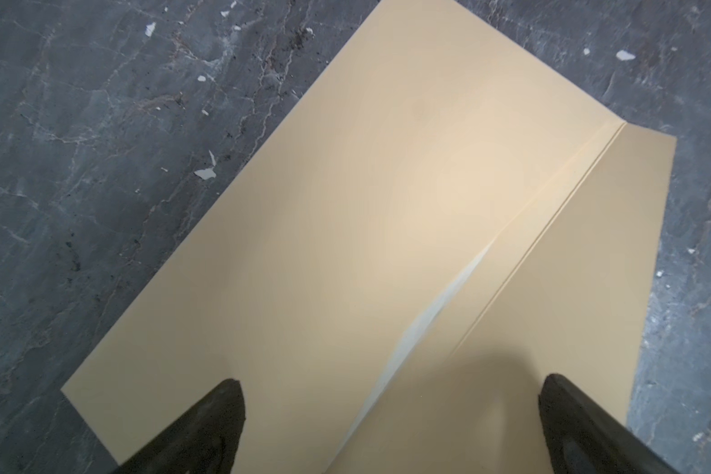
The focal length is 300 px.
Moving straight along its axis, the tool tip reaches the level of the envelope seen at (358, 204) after 0.052 m.
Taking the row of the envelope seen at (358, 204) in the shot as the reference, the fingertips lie below it.
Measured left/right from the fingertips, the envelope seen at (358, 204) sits 0.012 m left.
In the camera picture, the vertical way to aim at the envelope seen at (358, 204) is up.
